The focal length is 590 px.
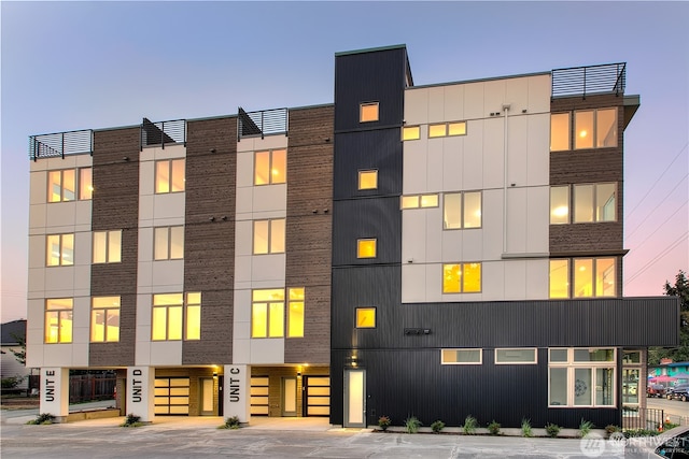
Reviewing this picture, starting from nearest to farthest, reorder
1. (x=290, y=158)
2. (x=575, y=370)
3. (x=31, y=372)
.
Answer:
(x=575, y=370)
(x=290, y=158)
(x=31, y=372)

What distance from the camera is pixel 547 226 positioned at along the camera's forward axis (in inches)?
891

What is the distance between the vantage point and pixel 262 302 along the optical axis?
85.3 feet

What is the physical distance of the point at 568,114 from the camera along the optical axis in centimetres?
2292

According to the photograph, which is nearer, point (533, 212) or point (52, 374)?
point (533, 212)

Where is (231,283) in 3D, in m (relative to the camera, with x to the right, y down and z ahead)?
(-5.04, 2.41, 26.38)

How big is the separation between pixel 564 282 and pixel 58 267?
75.9 feet

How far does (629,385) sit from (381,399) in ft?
30.3

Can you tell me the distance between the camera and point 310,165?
2589 centimetres

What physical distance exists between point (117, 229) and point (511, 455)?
66.3 feet

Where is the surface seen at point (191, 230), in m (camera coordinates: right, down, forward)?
(-7.07, 0.05, 27.12)

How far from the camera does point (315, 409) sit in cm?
2841

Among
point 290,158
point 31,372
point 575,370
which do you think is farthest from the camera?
point 31,372

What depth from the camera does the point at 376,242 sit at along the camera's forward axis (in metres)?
24.6

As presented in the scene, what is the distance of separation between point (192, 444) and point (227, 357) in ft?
18.8

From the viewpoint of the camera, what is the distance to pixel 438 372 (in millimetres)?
23094

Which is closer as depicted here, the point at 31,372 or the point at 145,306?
the point at 145,306

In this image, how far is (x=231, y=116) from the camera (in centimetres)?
2725

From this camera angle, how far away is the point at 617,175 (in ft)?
72.5

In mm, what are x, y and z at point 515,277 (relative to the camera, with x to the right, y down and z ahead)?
(6597, 1873, 22766)

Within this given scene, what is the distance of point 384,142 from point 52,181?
16.9m

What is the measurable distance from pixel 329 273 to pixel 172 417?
1207cm

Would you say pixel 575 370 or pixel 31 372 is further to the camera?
pixel 31 372
